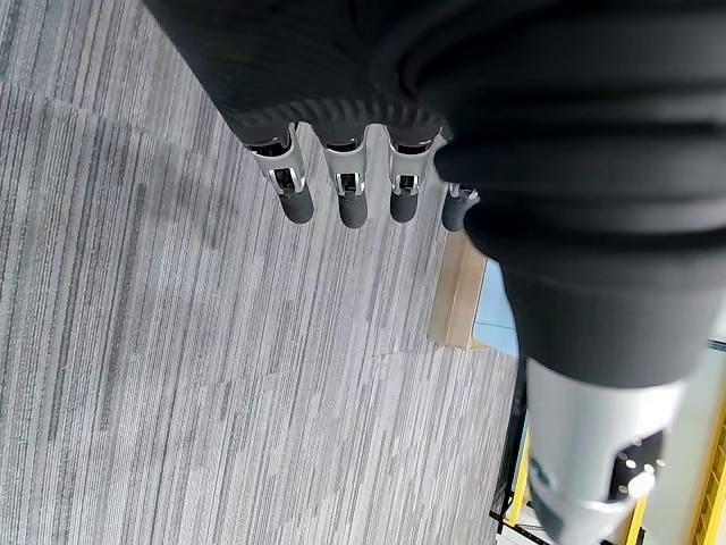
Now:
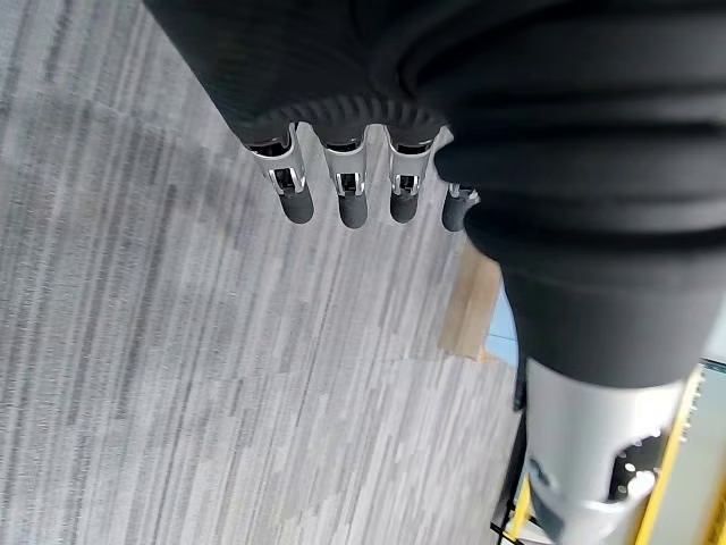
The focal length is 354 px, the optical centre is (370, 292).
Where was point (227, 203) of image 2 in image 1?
[202, 201]
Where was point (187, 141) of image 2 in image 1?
[154, 137]
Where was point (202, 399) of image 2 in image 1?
[189, 405]
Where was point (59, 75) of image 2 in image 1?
[13, 72]
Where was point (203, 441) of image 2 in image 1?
[193, 448]
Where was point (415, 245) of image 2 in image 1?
[399, 237]
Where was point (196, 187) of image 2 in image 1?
[168, 186]
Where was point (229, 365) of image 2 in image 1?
[215, 368]
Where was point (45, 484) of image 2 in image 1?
[29, 503]
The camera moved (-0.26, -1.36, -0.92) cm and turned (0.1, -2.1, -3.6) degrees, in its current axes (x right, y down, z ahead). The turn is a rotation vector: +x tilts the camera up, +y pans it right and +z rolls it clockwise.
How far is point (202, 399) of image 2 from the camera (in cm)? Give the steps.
Match in image 1: (189, 405)
Lens distortion: small
With the camera's turn undone = (189, 405) rotated by (-0.1, 2.1, 3.6) degrees = (198, 393)
Shift in y = 393 - 399 = -6 px, too small to triangulate
Depth by eye: about 65.0 cm
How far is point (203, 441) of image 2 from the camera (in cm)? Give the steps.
Match in image 1: (193, 448)
Lens distortion: small
With the camera's turn undone = (193, 448) rotated by (-0.1, 2.1, 3.6) degrees = (200, 435)
Shift in y = 435 - 441 = -6 px, too small to triangulate
Depth by eye: about 67.0 cm
